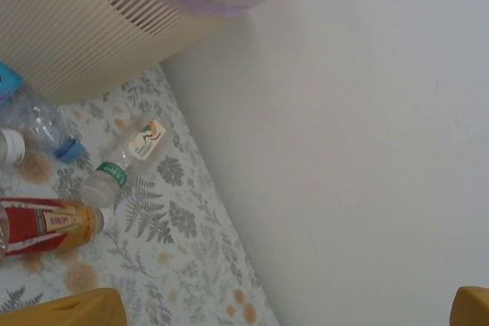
Whether the amber bottle @ (44, 223) is to the gripper's right. Reply YES or NO.
NO.
After a 4 in push forward along its pointing axis, is the end effector still shy of the amber bottle @ (44, 223)? Reply YES or NO.
YES.
